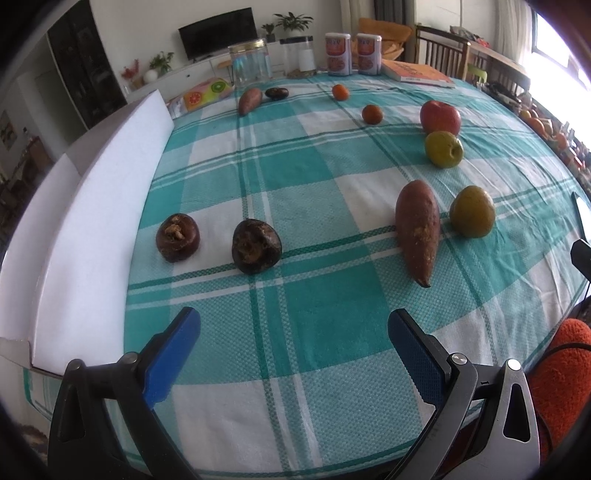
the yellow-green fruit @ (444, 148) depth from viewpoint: 204 mm
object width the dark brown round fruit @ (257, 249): 41 mm
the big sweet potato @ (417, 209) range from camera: 159 mm
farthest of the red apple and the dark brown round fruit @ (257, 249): the red apple
